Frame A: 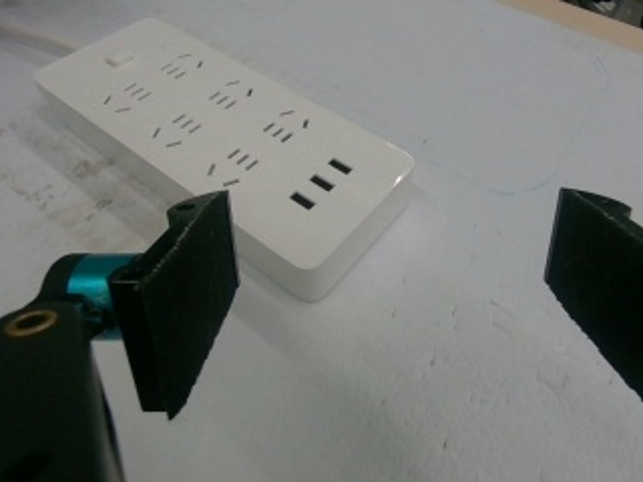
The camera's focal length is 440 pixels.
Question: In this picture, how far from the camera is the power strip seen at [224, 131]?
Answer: 9.2 in

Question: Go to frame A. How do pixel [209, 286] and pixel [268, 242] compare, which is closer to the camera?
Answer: Pixel [209, 286]

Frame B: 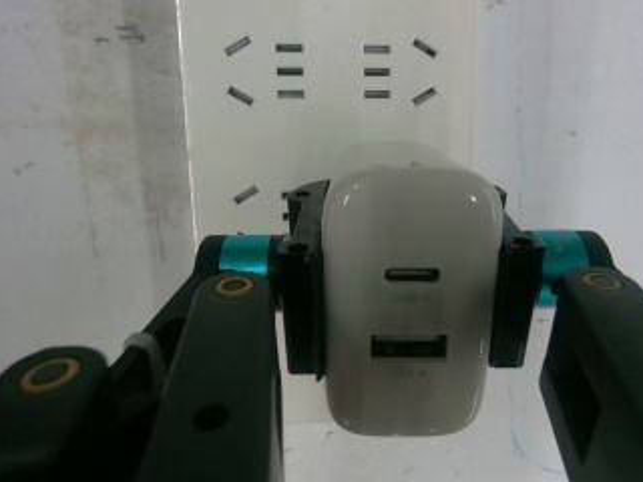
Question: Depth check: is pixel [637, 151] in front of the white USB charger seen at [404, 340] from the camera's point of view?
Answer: No

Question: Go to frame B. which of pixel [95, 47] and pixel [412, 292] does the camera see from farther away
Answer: Pixel [95, 47]

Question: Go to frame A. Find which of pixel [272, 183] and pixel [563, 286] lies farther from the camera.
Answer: Pixel [272, 183]

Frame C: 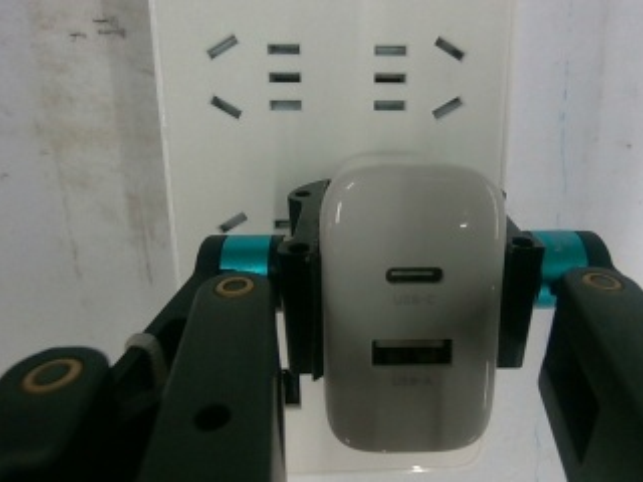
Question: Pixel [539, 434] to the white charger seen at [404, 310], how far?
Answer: 4.6 in

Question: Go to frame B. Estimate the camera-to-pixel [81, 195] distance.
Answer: 6.3 in

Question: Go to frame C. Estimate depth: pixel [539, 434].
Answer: 6.2 in

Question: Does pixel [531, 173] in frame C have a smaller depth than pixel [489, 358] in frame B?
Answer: No

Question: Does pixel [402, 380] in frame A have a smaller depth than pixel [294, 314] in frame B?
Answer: No

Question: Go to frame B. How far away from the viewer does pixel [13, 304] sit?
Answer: 6.6 in

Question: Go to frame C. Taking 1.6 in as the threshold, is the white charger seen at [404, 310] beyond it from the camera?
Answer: Yes

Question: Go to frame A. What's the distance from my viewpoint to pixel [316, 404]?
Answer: 7.1 in

